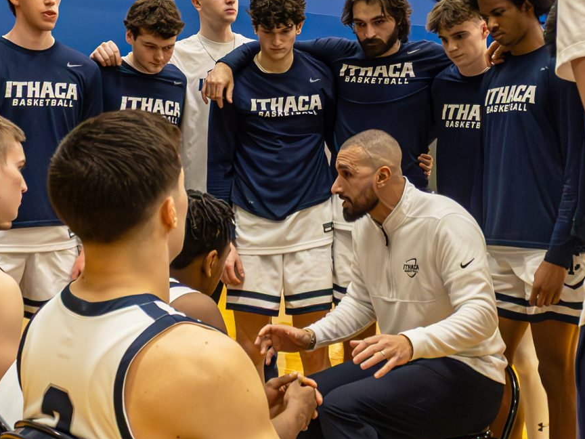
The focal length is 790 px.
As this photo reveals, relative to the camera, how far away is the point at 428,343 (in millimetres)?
2500

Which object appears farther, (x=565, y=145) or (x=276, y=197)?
(x=276, y=197)

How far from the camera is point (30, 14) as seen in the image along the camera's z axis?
12.5 ft

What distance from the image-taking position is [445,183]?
3.75 m

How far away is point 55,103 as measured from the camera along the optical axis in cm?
378

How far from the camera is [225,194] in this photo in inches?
157

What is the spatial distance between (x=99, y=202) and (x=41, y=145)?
2.54 metres

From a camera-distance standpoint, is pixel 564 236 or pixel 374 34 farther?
pixel 374 34

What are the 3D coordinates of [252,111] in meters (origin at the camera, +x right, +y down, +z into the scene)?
(-0.20, -0.54, 3.96)

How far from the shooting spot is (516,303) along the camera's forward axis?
321 centimetres

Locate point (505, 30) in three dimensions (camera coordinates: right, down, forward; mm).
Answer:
(856, -761, 3177)

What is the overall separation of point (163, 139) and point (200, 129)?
111 inches

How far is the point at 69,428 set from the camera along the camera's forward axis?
136 cm

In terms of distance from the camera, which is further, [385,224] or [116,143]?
[385,224]

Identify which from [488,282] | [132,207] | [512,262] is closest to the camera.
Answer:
[132,207]

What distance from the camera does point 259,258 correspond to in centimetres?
403

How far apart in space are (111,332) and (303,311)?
9.10 ft

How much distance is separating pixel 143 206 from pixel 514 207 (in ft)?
6.89

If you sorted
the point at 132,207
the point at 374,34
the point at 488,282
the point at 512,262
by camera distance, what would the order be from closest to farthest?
the point at 132,207 → the point at 488,282 → the point at 512,262 → the point at 374,34

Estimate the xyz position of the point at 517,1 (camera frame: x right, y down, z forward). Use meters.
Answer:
(0.89, -0.86, 3.11)

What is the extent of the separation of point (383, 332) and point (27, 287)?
1834 mm

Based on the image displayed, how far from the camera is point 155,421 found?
127 centimetres

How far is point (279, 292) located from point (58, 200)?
269 cm
